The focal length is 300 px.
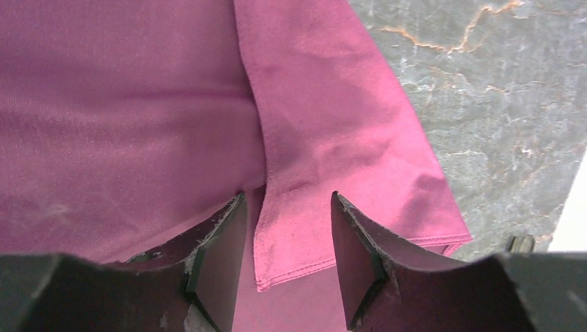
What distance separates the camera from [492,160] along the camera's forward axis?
277mm

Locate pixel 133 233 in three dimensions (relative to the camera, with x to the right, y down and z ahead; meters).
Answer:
(-0.079, 0.033, 0.149)

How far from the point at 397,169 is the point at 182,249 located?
0.561ft

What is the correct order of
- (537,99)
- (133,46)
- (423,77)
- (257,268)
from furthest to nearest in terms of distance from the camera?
(537,99)
(423,77)
(257,268)
(133,46)

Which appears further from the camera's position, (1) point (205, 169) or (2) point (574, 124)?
(2) point (574, 124)

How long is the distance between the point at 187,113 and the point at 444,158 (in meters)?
0.201

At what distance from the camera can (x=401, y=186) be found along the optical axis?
0.219 metres

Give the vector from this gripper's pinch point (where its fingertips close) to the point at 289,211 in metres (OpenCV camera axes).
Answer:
(0.000, 0.011, 0.038)

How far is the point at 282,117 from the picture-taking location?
169mm

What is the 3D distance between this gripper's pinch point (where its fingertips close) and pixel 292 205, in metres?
0.039

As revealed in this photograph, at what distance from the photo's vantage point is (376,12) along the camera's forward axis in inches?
7.25

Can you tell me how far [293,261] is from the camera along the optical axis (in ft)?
0.648

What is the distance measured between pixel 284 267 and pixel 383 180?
0.299 feet

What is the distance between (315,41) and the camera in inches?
6.70

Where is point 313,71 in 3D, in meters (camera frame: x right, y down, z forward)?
(0.013, -0.056, 0.174)

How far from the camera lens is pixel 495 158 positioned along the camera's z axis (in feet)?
0.915

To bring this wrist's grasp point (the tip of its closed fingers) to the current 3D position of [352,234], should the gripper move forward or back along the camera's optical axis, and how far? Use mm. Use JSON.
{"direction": "back", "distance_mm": 54}

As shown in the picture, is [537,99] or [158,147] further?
[537,99]

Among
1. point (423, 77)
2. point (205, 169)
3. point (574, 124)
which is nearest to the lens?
point (205, 169)

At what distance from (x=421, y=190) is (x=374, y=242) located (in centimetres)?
16.1

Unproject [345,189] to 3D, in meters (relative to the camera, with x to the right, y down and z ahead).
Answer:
(0.036, 0.015, 0.202)

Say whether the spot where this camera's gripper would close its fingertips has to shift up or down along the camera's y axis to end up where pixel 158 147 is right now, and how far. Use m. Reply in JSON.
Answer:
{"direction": "up", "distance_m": 0.026}

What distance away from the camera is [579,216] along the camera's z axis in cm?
38.3

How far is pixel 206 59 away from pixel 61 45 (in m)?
0.058

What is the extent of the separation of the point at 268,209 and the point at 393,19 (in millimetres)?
144

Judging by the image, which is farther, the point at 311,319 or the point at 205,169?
the point at 311,319

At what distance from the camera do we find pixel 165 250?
8.0 centimetres
